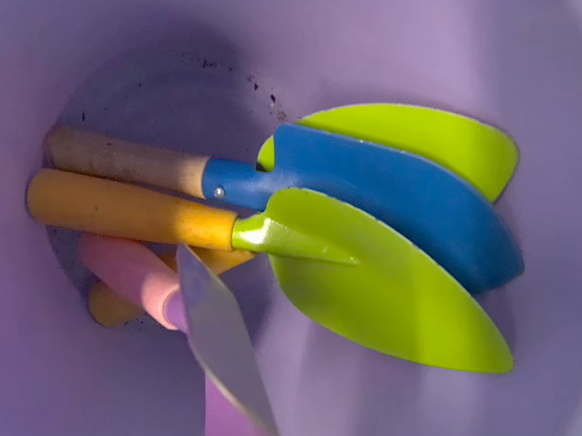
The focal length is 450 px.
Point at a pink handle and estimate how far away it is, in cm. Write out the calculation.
Location: (122, 261)
Endpoints: (122, 296), (154, 253)
Size in the image = √((154 − 122)² + (296 − 253)²) = 54 px
Real size ≈ 2.1 cm
Depth = focal length × real size ÷ size in the image = 450 × 2.1 ÷ 54 = 17.5 cm
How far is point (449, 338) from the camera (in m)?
0.16
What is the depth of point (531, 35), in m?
0.11
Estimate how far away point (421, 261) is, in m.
0.16
